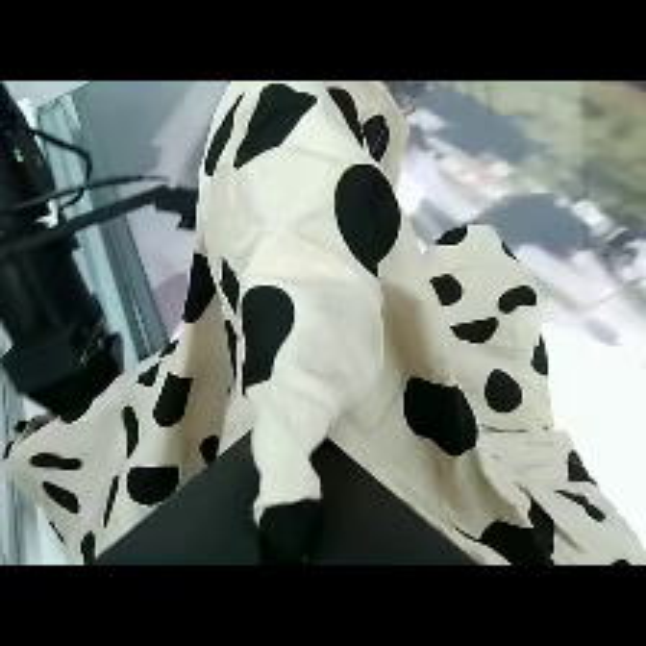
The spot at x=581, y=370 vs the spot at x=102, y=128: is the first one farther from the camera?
No.
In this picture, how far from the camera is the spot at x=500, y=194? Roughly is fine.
Around 0.55 m.
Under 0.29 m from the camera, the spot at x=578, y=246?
No.
